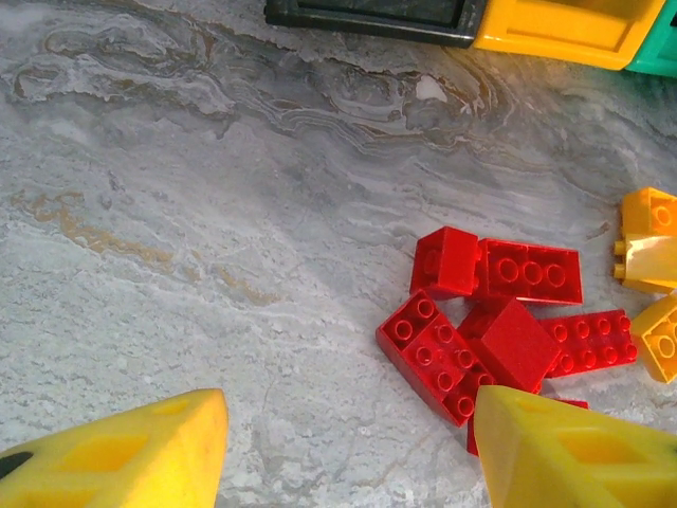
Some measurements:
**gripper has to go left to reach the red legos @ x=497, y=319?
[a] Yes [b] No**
b

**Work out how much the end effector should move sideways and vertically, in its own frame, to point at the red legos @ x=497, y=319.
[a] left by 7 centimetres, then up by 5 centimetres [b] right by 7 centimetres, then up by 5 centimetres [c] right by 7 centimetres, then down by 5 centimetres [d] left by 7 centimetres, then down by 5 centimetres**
c

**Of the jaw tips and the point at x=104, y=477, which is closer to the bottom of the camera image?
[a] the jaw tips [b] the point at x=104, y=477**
b

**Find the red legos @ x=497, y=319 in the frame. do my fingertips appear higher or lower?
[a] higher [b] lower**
b

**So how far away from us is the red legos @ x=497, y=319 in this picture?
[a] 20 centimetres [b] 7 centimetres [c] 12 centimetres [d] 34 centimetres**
a

